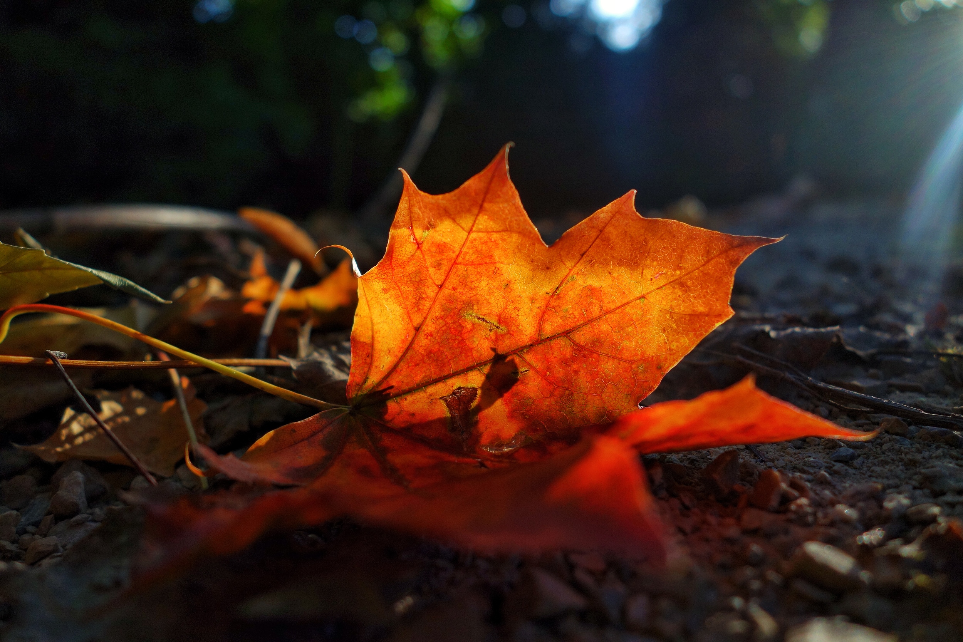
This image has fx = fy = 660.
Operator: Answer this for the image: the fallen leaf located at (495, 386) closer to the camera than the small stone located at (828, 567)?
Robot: Nope
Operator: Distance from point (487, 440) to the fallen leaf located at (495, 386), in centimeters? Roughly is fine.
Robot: I'd say 1 cm.
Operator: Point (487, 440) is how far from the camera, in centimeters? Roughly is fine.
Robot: Looks like 13 cm.
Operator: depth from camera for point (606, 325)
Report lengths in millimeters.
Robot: That's 133 mm.
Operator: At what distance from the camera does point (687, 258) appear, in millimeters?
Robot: Estimated at 129 mm.
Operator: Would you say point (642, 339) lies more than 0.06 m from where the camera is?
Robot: Yep
